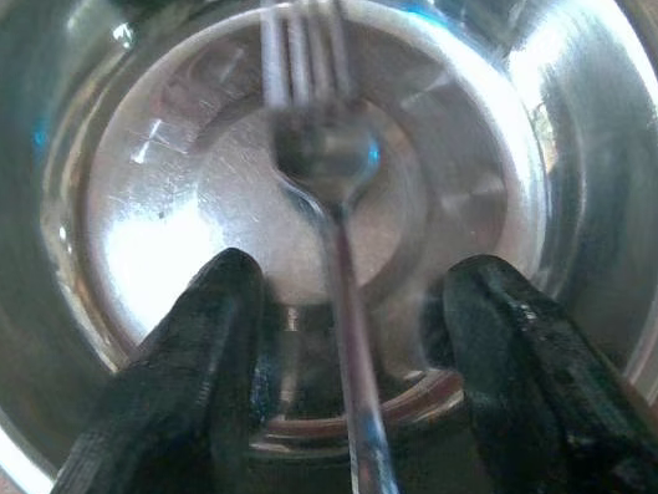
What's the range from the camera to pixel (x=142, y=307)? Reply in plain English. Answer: Pixel (x=142, y=307) sits 4.9 inches from the camera.
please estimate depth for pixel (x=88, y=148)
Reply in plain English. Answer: The camera sees pixel (x=88, y=148) at a depth of 5.1 inches.
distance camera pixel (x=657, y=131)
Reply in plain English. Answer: The distance from the camera to pixel (x=657, y=131) is 4.3 inches.
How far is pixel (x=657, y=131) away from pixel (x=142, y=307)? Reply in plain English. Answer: A string stretched from pixel (x=657, y=131) to pixel (x=142, y=307) would measure 4.9 inches.
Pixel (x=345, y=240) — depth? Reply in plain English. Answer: Looking through the camera, pixel (x=345, y=240) is about 4.8 inches away.
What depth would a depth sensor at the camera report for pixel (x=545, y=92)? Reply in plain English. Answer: From where the picture was taken, pixel (x=545, y=92) is about 5.1 inches away.
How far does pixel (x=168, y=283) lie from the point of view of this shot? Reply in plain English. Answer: Pixel (x=168, y=283) has a depth from the camera of 5.0 inches.
